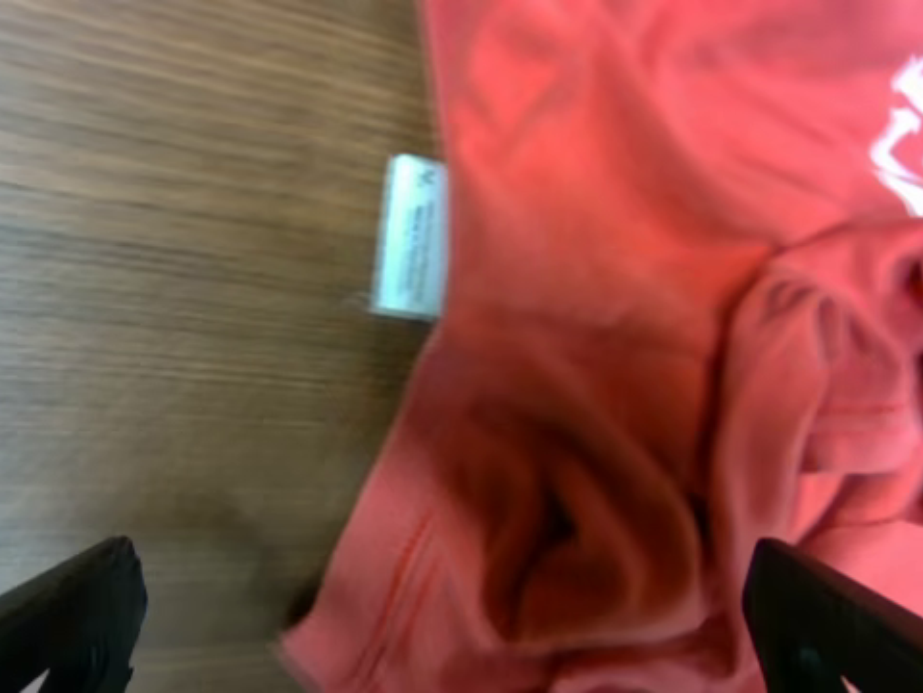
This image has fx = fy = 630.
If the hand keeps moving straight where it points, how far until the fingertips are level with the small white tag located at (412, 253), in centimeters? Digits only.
6

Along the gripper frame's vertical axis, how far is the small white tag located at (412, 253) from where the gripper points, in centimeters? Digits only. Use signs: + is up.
3

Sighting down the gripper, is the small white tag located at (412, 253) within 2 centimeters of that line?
no

